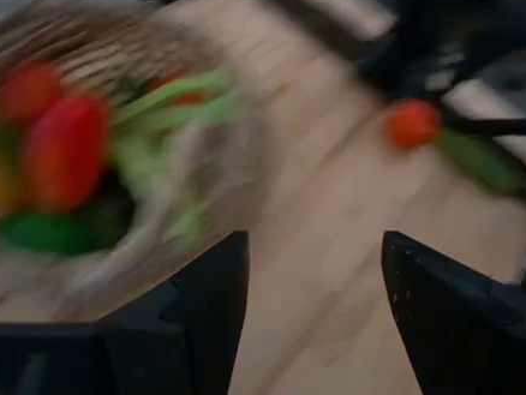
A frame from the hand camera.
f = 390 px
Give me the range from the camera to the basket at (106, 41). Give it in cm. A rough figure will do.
41 cm.
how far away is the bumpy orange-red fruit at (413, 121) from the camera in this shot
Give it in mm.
611 mm.
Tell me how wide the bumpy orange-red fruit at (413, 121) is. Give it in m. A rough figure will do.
0.08 m.
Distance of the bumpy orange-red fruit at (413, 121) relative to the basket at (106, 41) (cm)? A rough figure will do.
45 cm.
